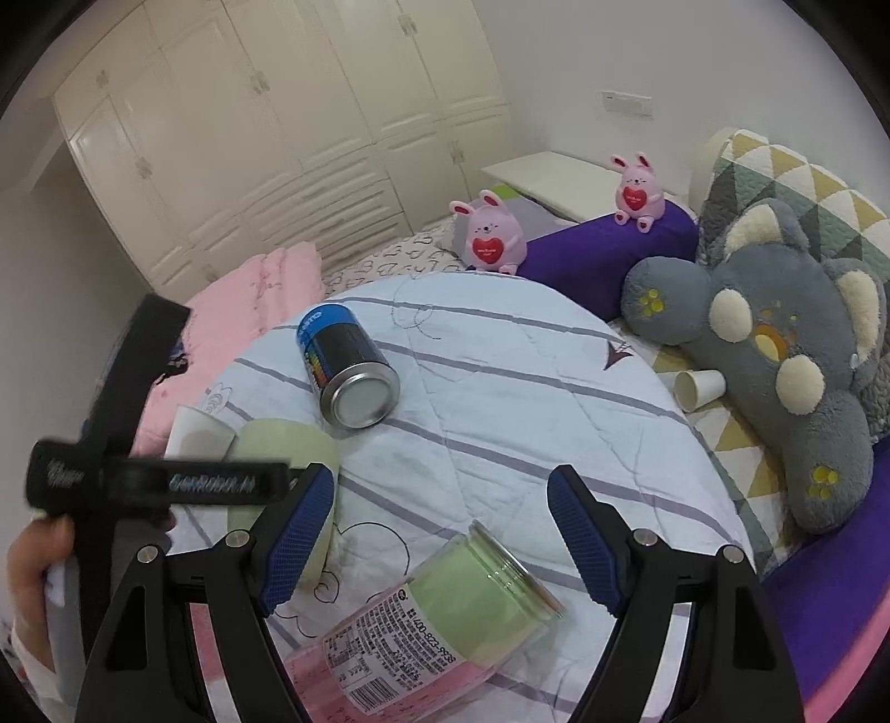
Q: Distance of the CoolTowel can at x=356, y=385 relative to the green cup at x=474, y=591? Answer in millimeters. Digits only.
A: 163
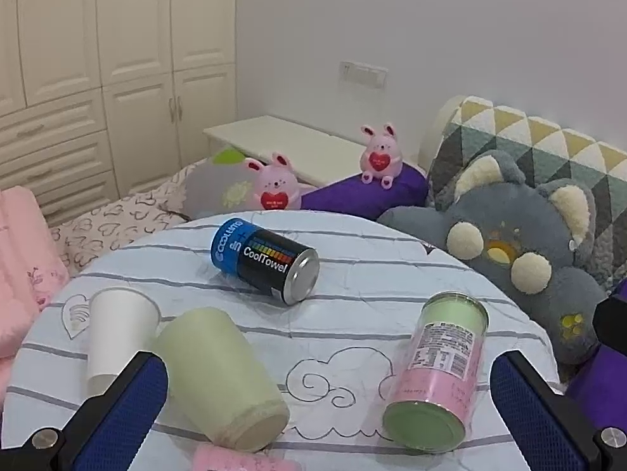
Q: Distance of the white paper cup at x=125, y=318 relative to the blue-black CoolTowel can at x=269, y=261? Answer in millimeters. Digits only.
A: 157
